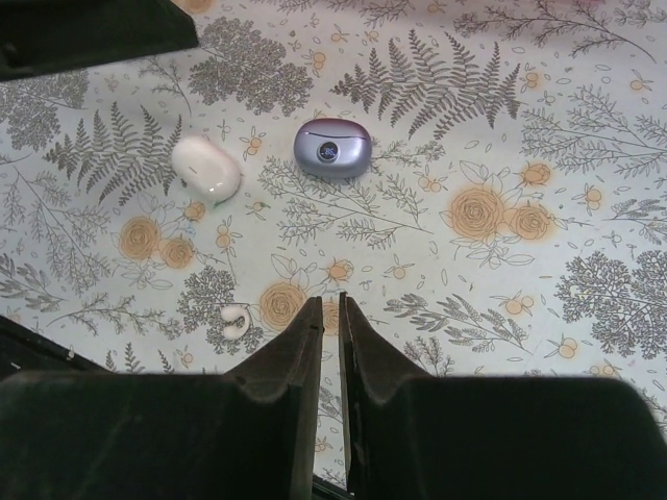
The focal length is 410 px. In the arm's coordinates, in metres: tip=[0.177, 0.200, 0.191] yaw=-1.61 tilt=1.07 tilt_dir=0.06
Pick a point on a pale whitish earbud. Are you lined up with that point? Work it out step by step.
Pale whitish earbud: at (230, 313)
Spot straight below the gripper: (370, 321)
Offset right in the image ≈ -0.112 m
Offset up in the image ≈ 0.007 m
Image right, in the arm's axes = (cos(yaw), sin(yaw)) = (cos(-1.61), sin(-1.61)) = (-0.039, -0.999)
Image up, in the arm's axes = (-sin(yaw), cos(yaw)) = (0.999, -0.039)
Move = offset right × image right + offset up × image up = -0.112 × (-0.039, -0.999) + 0.007 × (0.999, -0.039) = (0.011, 0.112) m
New position = tip + move = (0.177, 0.200) + (0.011, 0.112) = (0.188, 0.312) m
Length of the move = √(0.011² + 0.112²) = 0.113 m
Lined up (within 0.02 m)? 0.113 ≥ 0.02, so no
